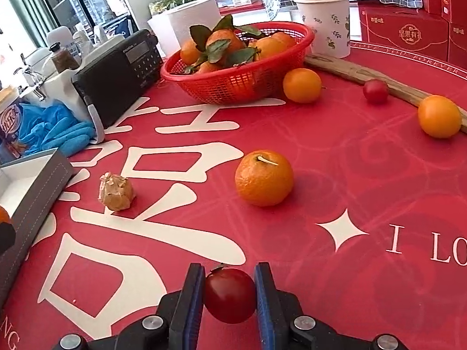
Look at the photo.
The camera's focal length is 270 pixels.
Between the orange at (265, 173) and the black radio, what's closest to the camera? the orange
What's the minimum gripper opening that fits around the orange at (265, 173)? 1.3 in
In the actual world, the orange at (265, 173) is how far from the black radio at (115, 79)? 11.1 in
